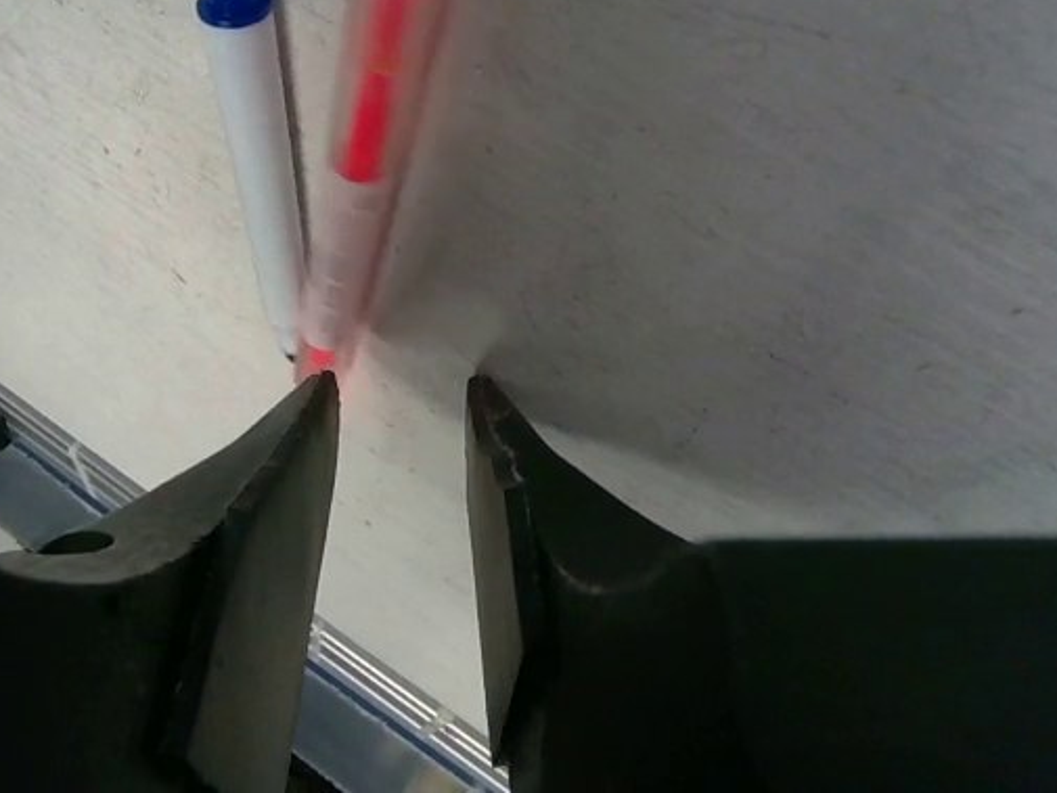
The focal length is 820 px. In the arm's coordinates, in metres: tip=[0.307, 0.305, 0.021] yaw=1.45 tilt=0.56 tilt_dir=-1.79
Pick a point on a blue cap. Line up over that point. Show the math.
Blue cap: at (233, 3)
Where the gripper would land: (425, 364)
Error right in the image: about -0.024 m
Error up in the image: about 0.069 m
Image right, in the arm's axes = (cos(yaw), sin(yaw)) = (cos(1.45), sin(1.45)) = (0.121, 0.993)
Image up, in the arm's axes = (-sin(yaw), cos(yaw)) = (-0.993, 0.121)
Move = error right * image right + error up * image up = -0.024 * (0.121, 0.993) + 0.069 * (-0.993, 0.121) = (-0.071, -0.015) m
New position = tip + move = (0.307, 0.305) + (-0.071, -0.015) = (0.236, 0.290) m
Distance to move = sqrt((-0.071)^2 + (-0.015)^2) = 0.073 m
Already lined up (within 0.02 m)? 0.073 >= 0.02, so no
